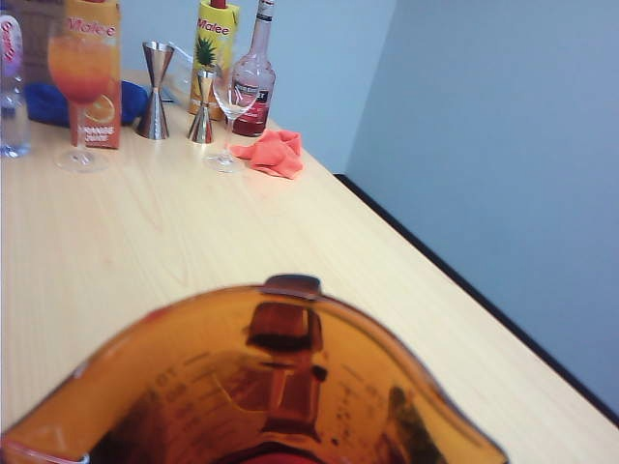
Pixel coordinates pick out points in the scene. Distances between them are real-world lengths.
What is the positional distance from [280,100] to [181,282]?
1860 millimetres

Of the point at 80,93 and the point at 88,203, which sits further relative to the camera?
the point at 80,93

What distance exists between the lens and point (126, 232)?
1.887 ft

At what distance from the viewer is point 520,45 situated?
5.657ft

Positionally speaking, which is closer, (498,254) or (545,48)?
(545,48)

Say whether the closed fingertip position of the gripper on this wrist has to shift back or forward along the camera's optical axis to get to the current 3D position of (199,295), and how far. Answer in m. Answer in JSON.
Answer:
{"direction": "forward", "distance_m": 0.414}

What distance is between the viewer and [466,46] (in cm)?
193.7

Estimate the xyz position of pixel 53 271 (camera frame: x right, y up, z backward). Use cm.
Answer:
(-28.6, -4.4, -48.4)

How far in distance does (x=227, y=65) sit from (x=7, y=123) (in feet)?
1.457

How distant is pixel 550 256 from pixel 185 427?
182.9cm

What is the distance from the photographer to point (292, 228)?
2.249 ft

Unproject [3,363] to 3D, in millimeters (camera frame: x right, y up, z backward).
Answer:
(-268, -115, -378)

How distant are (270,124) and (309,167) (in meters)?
0.213

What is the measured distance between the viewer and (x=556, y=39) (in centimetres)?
160.6

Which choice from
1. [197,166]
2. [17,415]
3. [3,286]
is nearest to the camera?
[17,415]

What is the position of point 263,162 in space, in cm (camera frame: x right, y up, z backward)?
(-9.7, 12.8, -82.8)

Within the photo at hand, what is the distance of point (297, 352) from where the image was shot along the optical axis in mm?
91

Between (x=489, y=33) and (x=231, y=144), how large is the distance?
145.2 cm

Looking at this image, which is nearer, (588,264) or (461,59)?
(588,264)

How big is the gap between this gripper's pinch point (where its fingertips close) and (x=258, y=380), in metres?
0.006

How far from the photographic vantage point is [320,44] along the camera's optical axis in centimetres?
216.9

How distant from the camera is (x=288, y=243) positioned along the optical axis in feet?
2.127

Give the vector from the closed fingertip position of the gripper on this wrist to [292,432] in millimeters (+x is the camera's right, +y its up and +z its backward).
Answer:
(4, -10, -8)

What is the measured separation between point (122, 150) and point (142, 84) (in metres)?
0.369

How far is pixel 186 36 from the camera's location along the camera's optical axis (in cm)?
177.5

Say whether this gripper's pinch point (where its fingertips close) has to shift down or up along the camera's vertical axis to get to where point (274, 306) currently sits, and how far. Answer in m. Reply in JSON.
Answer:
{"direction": "up", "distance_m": 0.021}

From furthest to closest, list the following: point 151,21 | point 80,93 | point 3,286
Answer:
point 151,21 > point 80,93 > point 3,286
